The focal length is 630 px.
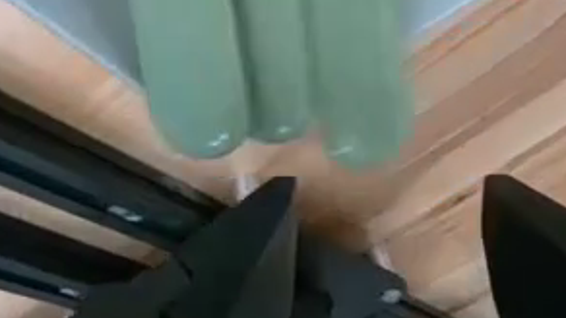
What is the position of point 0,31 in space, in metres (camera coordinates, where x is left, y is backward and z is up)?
(0.085, -0.195, 0.039)

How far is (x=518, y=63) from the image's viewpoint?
0.820ft

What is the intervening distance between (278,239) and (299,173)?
0.19 meters

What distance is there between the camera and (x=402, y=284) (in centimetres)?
32.9

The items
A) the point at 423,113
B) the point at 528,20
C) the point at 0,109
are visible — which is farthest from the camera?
the point at 423,113

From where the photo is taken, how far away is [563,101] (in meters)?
0.28

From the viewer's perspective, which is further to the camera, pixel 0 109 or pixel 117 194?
pixel 117 194

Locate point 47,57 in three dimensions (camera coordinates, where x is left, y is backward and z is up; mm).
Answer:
(75, -205, 33)

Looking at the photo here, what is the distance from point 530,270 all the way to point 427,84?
0.17 meters

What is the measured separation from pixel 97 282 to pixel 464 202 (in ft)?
0.59

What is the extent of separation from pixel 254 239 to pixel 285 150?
184 millimetres

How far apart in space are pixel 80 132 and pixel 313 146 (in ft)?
0.30

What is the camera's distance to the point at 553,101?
0.904ft

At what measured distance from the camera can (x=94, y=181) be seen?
0.23m

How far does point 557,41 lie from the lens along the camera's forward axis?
0.803 feet

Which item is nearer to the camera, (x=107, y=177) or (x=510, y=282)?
(x=510, y=282)

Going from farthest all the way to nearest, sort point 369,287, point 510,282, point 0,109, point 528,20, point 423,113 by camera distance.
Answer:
1. point 369,287
2. point 423,113
3. point 528,20
4. point 0,109
5. point 510,282

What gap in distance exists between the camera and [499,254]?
9.6 centimetres

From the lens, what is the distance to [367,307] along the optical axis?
33.3 cm

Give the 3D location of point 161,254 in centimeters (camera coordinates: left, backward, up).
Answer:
(5.4, -29.5, -4.2)

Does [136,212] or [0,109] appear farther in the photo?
[136,212]

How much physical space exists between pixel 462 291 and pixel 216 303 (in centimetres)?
37.1

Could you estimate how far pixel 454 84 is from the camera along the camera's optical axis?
0.831ft
